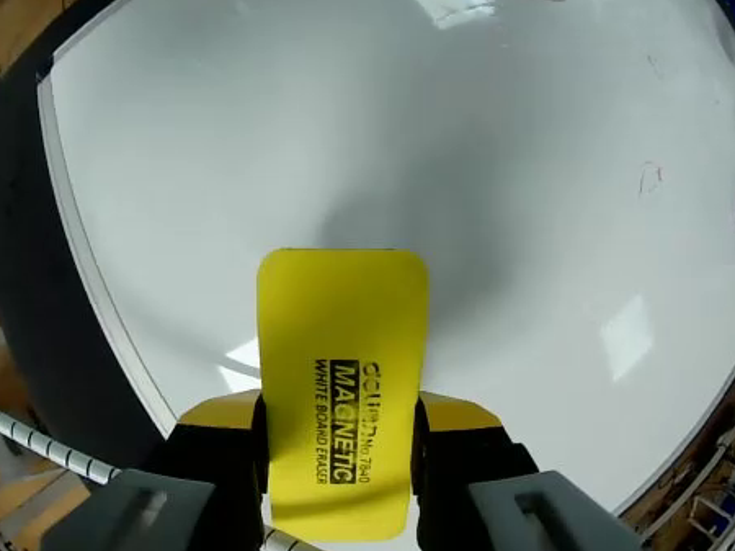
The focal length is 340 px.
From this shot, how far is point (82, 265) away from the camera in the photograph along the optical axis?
158 mm

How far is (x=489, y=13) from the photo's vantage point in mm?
164

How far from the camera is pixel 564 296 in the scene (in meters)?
0.177

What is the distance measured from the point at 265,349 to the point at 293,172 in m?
0.105

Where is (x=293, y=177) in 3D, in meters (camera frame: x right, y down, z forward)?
(-0.037, -0.049, 0.164)

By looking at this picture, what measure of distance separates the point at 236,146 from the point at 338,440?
147 mm

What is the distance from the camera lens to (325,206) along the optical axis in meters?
0.166

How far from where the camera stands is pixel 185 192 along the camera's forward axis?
161mm

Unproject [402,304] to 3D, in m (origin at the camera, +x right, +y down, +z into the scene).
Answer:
(0.009, 0.008, 0.091)

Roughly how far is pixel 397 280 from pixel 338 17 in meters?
0.167

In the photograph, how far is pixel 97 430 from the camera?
0.541ft

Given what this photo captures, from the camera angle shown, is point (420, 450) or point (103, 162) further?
point (103, 162)

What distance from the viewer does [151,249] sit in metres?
0.161

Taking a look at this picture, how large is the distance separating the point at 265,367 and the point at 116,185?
0.515 feet

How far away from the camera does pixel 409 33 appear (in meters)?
0.162

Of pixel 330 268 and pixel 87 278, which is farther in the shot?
pixel 87 278

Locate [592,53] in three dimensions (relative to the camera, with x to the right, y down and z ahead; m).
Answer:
(0.167, -0.153, 0.170)

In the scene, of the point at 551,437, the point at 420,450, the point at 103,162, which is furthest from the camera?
the point at 551,437

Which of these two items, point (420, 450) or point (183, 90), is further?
point (183, 90)

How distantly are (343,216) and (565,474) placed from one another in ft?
0.770

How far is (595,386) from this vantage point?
18.3 centimetres

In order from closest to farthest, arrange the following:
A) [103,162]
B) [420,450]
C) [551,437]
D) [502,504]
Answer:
[502,504] < [420,450] < [103,162] < [551,437]

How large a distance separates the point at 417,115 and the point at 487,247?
78 millimetres
